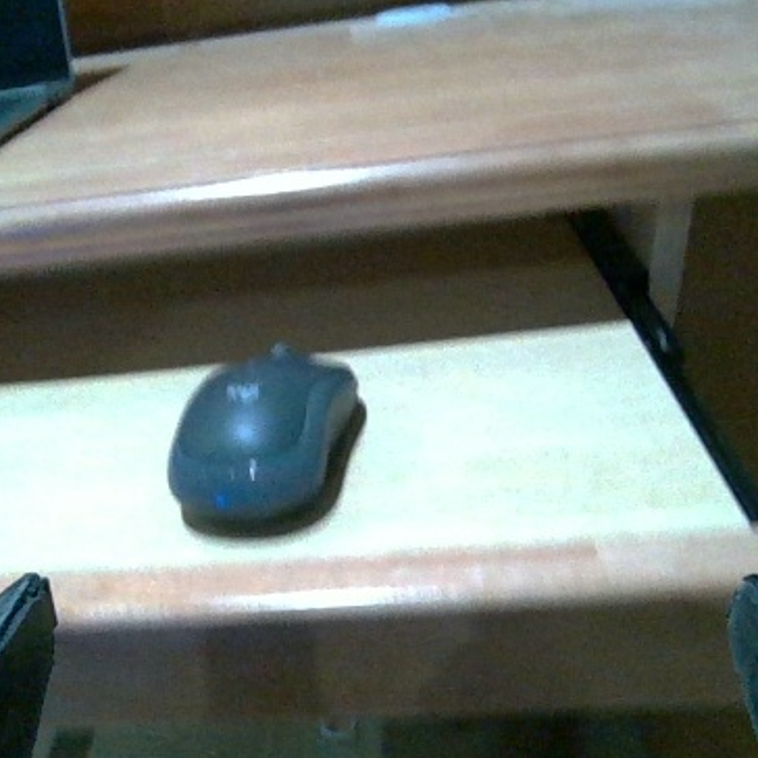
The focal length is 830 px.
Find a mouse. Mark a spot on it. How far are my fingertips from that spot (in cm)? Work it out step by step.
Where the fingertips would meet: at (382, 608), depth ≈ 10.0 cm
Mouse: at (263, 423), depth ≈ 26.5 cm
Forward = object depth − fingertip depth = 26.5 − 10.0 = 16.5 cm
Right of the fingertips ≈ -2.5 cm
Down from the fingertips ≈ -2.2 cm
Straight-line distance = √(forward² + right² + down²) = √(16.5² + (-2.5)² + (-2.2)²) = 16.8 cm
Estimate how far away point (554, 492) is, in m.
0.267
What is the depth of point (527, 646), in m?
0.217
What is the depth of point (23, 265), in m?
0.355
